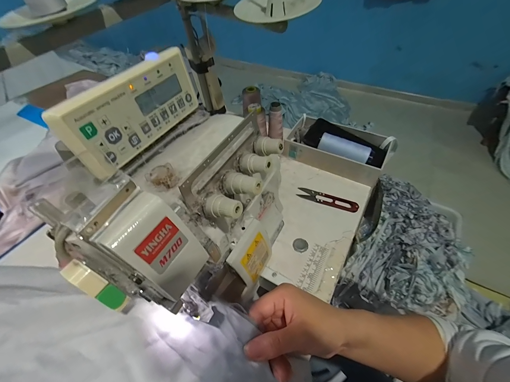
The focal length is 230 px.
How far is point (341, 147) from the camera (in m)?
0.449
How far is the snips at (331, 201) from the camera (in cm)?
45.8
